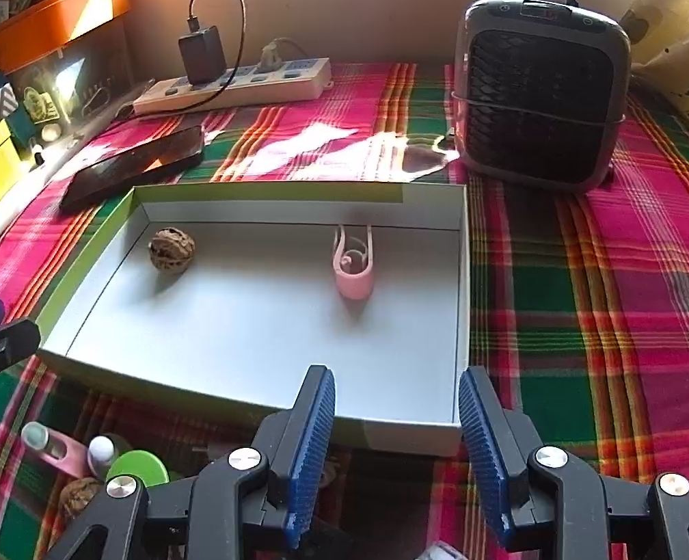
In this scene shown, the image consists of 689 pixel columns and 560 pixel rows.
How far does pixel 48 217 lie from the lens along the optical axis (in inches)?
13.83

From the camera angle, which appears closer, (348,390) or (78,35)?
(348,390)

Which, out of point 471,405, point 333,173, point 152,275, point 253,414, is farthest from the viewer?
point 333,173

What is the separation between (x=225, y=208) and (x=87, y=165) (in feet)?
0.890

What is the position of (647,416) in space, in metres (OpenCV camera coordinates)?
(0.144, 0.068, 0.157)

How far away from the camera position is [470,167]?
0.969 ft

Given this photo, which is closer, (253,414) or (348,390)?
(253,414)

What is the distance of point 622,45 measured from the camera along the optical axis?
18.3cm

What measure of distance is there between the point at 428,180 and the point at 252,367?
0.600 ft

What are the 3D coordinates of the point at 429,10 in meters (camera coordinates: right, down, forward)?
(0.101, -0.347, 0.454)

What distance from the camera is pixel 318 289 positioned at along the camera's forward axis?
0.239 meters

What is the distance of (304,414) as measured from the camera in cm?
9.3

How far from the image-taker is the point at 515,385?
18.4 cm

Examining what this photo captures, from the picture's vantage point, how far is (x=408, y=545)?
0.144m

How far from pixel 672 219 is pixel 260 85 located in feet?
1.381

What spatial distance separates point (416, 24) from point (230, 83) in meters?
0.252

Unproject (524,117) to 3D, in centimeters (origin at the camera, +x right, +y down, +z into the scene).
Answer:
(11.4, -10.5, 23.8)

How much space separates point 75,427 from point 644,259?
0.363 m

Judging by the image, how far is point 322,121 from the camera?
0.382 metres

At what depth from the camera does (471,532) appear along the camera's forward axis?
14.2cm

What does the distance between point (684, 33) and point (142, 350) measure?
599mm

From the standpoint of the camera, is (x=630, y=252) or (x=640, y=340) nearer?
(x=640, y=340)

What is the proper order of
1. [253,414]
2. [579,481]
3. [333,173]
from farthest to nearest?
1. [333,173]
2. [253,414]
3. [579,481]
